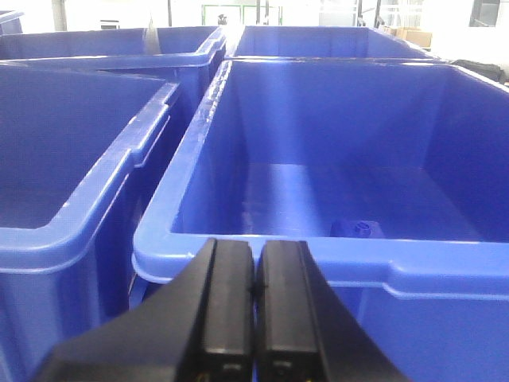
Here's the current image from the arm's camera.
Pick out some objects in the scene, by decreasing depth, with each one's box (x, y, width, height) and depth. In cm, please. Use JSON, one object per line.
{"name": "blue plastic bin", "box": [227, 26, 213, 35], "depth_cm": 101.7}
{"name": "blue plastic bin", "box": [133, 60, 376, 322], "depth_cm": 62.0}
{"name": "blue plastic bin", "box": [0, 65, 179, 317], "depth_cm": 52.2}
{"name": "blue plastic bin", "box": [0, 26, 226, 109], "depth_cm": 49.1}

